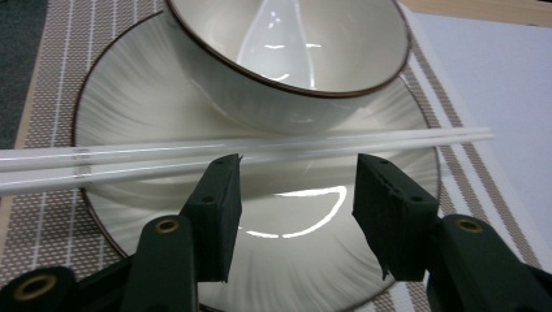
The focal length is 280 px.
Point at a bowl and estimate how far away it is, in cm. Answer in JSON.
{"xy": [362, 60], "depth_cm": 15.1}
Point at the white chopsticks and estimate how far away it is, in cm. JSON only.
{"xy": [195, 152], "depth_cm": 11.1}
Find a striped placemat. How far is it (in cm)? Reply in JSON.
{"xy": [39, 78], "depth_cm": 15.8}
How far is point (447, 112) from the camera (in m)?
0.225
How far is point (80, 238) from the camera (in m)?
0.127
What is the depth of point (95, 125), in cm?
12.4
